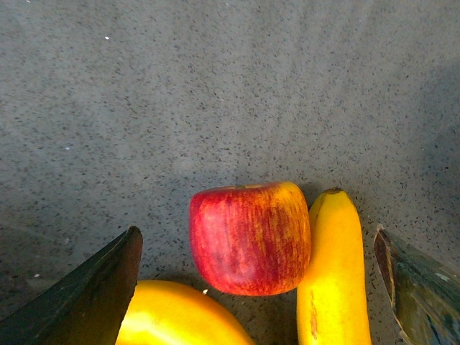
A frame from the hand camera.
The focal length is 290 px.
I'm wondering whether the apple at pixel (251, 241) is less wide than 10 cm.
yep
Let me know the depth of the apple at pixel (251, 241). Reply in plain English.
About 13.8 cm.
